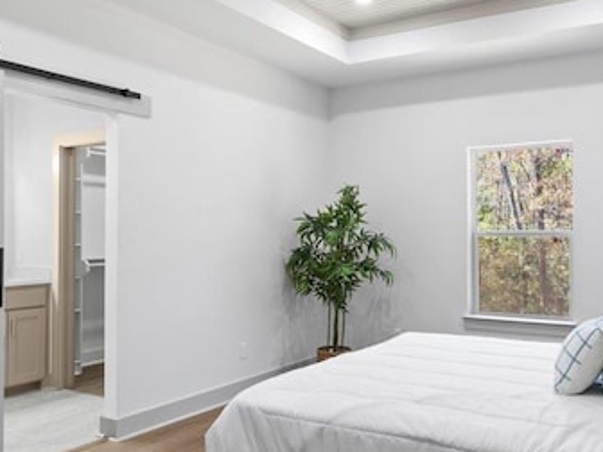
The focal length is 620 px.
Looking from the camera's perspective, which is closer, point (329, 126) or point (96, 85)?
point (96, 85)

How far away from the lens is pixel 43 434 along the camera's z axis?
401 centimetres

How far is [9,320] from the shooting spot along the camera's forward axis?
191 inches

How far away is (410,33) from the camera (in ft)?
15.0

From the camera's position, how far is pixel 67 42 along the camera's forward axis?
142 inches

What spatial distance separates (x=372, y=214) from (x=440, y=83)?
4.12 ft

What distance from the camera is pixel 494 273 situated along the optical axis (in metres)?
4.92

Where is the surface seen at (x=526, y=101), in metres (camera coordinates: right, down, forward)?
(1.75, -0.96, 4.64)

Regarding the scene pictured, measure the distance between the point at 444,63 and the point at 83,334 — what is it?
3855mm

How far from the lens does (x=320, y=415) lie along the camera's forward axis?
200 centimetres

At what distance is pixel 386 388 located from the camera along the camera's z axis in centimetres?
224

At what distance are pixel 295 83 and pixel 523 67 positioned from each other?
1875mm

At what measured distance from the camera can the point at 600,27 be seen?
388 centimetres

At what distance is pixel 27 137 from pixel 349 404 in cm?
452

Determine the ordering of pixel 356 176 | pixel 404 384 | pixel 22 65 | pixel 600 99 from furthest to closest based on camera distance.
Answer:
pixel 356 176, pixel 600 99, pixel 22 65, pixel 404 384

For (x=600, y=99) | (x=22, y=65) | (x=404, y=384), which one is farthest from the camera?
(x=600, y=99)

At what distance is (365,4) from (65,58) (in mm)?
2024

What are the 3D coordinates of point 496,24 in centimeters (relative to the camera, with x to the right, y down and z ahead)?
(136, -140, 422)

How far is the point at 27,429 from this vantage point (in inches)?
162

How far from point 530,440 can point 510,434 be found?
6 cm

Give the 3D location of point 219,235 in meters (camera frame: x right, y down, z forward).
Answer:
(-0.57, 0.07, 4.58)

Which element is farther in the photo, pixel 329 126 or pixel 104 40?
pixel 329 126
